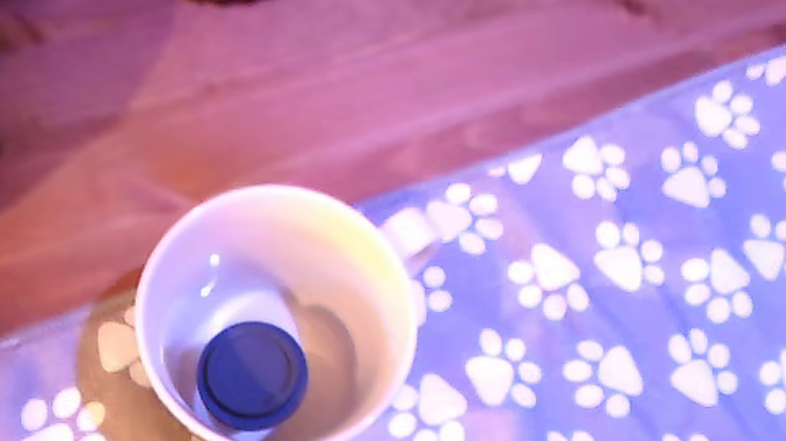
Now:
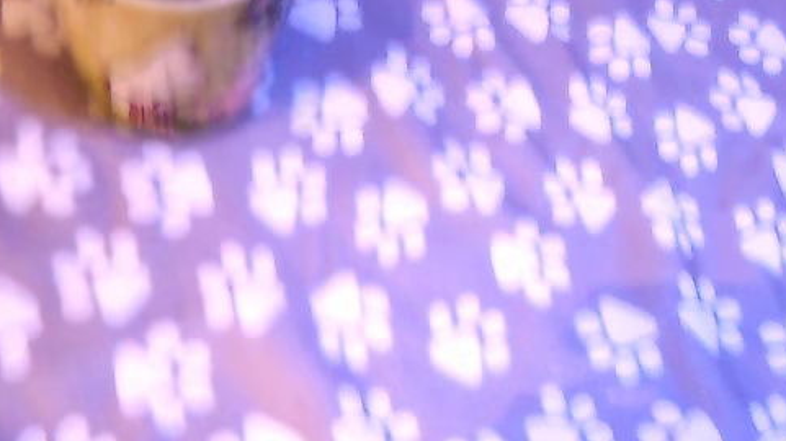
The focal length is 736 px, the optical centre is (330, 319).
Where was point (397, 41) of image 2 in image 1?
[488, 312]
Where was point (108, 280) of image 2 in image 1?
out of view
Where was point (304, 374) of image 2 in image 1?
out of view
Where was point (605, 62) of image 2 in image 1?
[704, 302]
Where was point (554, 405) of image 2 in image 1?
out of view
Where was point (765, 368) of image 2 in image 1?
out of view
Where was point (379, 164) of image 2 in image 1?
out of view
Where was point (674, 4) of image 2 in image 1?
[774, 215]
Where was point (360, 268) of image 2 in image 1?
out of view
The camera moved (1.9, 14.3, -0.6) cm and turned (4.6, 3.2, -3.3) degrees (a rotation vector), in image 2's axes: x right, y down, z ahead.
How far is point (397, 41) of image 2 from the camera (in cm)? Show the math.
Same point in image 1: (488, 312)
Lens distortion: small
Without the rotation = (488, 312) rotated by (-4.6, -3.2, 3.3) degrees = (444, 379)
Shift in y = 379 - 41 = 338 px
Pixels from centre = 379 - 319 = 60 px
Depth = (focal length * move down - pixels from centre * move ahead) / shift = (736 * 14.3 - 60 * (-0.6)) / 338 = (10524.8 - (-36)) / 338 = 10560.8 / 338 = 31.2 cm
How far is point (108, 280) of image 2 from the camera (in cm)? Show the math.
Same point in image 1: out of view, so can't triangulate
Depth ~ 25.1 cm
